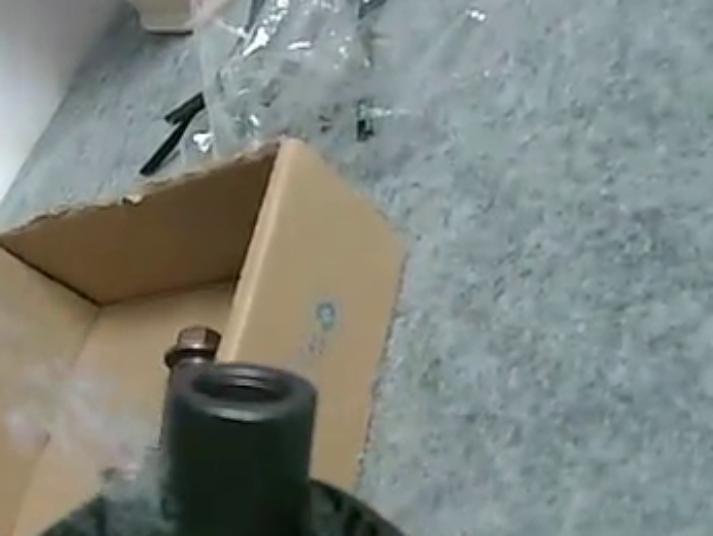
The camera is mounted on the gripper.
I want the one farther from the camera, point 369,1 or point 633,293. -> point 369,1
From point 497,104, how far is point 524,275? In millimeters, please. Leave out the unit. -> 60
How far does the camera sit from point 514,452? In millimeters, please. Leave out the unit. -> 201
